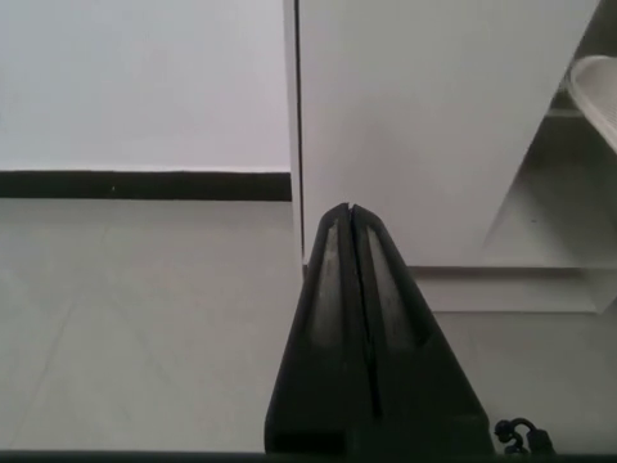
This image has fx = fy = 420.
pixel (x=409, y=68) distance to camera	13.7 inches.
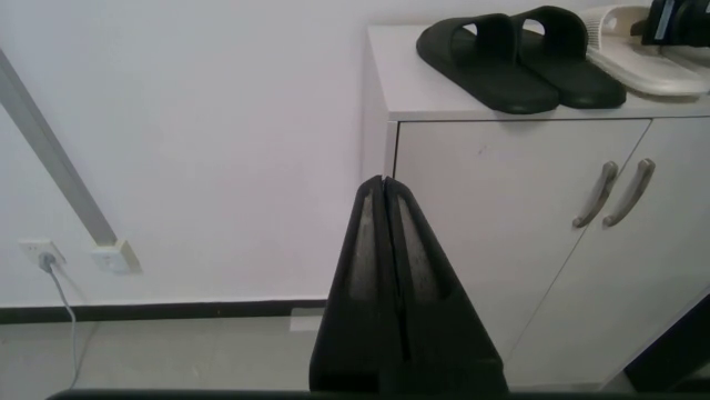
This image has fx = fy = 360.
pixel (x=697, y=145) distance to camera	13.9 inches.
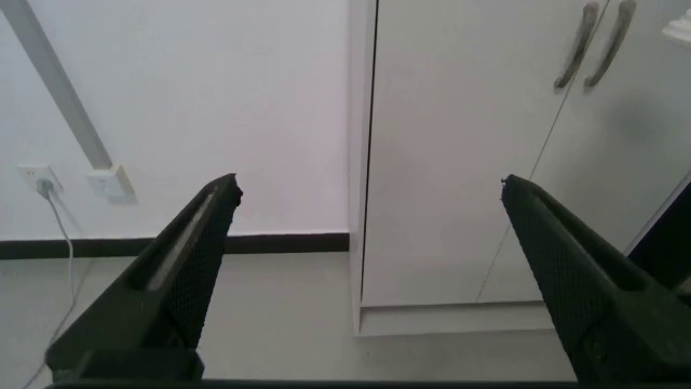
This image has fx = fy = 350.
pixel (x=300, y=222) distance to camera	34.0 inches.
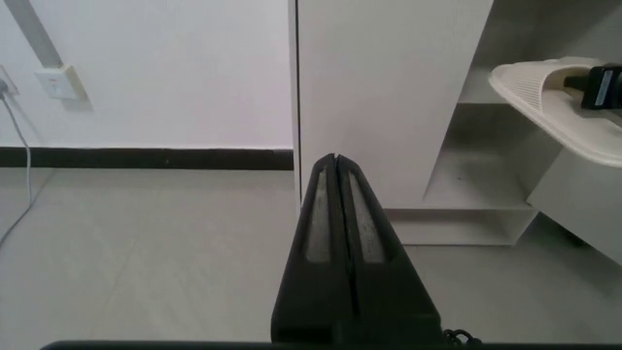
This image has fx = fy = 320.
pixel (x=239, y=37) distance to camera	24.8 inches.
